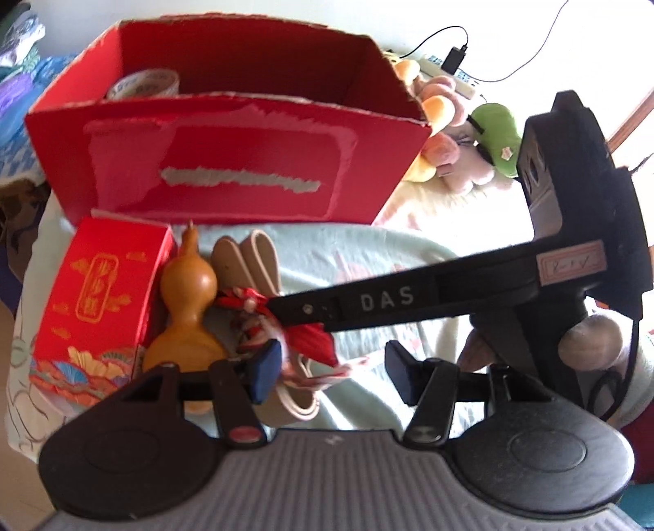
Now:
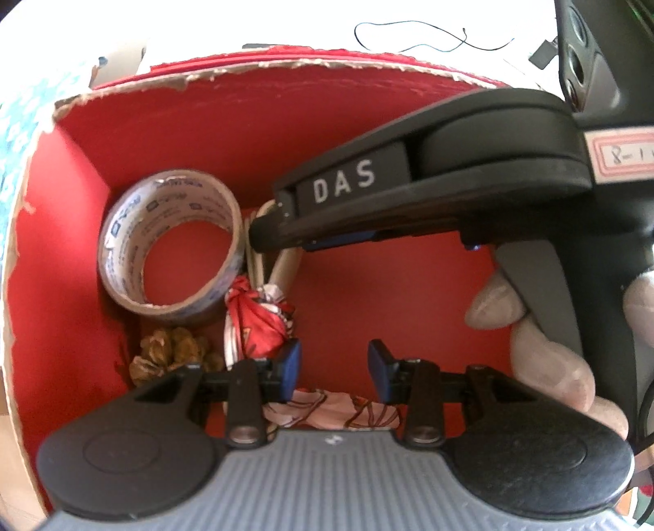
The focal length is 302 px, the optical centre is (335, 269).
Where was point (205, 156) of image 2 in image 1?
[167, 61]
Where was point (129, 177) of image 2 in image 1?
[130, 68]
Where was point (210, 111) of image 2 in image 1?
[173, 35]
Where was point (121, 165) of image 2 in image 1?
[129, 59]
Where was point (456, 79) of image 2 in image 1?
[285, 19]
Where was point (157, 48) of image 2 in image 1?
hidden
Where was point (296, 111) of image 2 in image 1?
[209, 39]
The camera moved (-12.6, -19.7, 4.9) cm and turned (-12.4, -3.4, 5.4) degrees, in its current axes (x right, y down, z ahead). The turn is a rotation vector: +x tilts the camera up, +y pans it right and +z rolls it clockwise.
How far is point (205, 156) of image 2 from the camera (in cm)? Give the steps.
Same point in image 1: (167, 61)
Lens distortion: too large to triangulate
Estimated depth ~ 14.2 cm
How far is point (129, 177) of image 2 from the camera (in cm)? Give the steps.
Same point in image 1: (130, 68)
Lens distortion: too large to triangulate
Estimated depth ~ 13.5 cm
